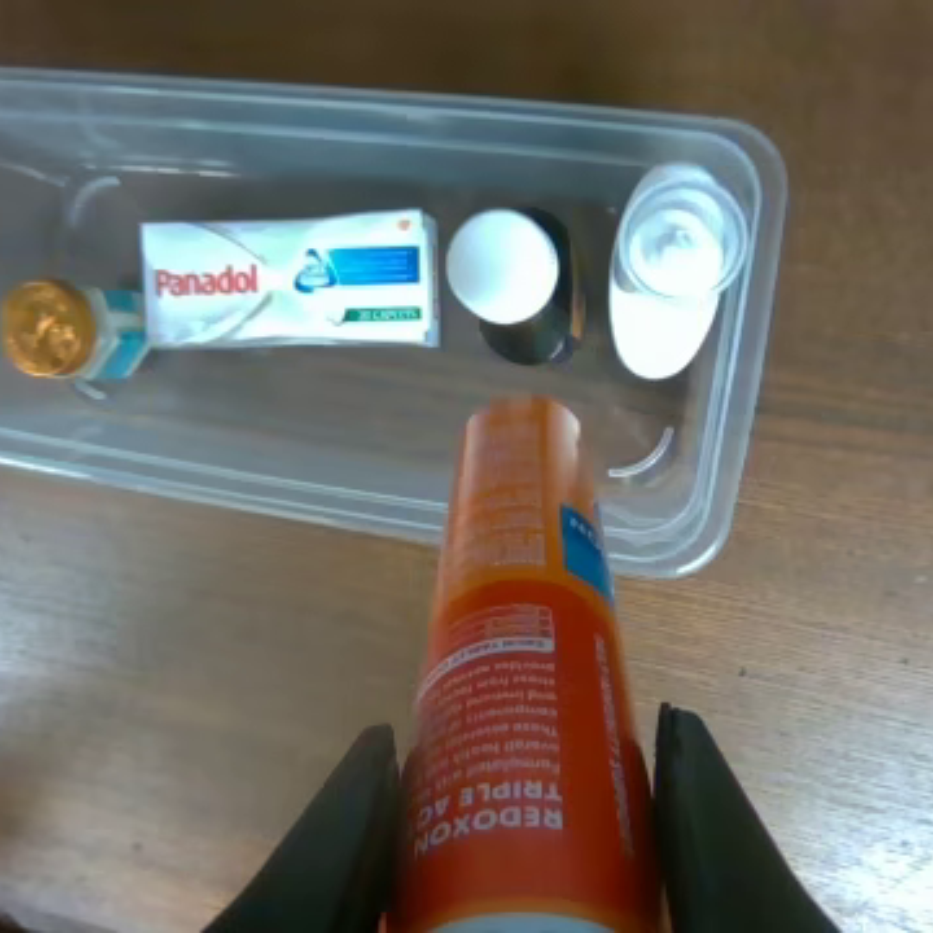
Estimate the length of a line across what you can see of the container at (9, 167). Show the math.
True size ≈ 13.5 cm
Opposite edges: (278, 515), (319, 89)
Size in pixels = √((319 − 278)² + (515 − 89)²) = 428 px
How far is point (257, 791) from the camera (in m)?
0.403
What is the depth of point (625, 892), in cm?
6.1
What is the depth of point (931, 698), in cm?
33.8
